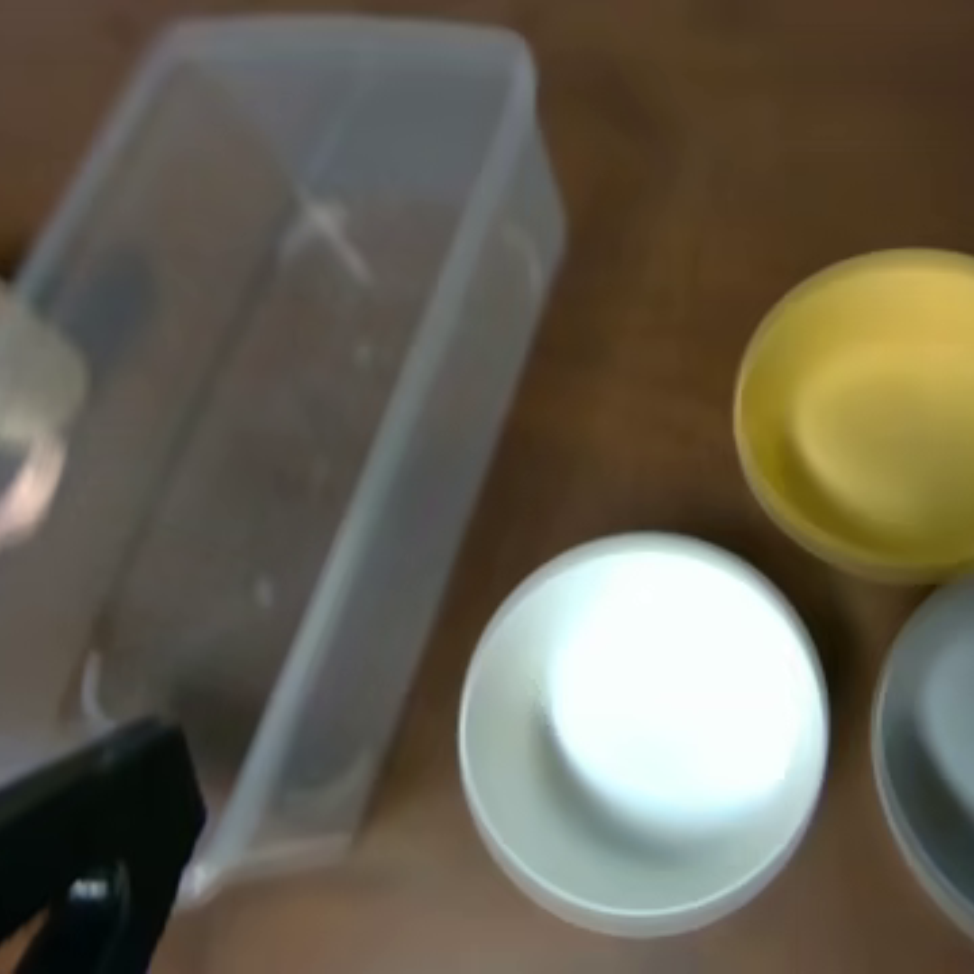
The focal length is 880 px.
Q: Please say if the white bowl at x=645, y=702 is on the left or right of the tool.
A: Should be right.
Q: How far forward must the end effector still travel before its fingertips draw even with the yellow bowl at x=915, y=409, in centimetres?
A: I'd say 25.3 cm.
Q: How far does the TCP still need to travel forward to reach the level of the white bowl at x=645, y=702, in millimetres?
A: I'd say 193 mm.
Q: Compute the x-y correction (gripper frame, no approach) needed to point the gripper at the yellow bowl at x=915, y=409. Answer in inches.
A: Shift 4.7 in to the right and 1.8 in down.
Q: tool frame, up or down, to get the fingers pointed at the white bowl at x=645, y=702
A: To aim directly at the white bowl at x=645, y=702, the end effector must shift, in its own frame, down.
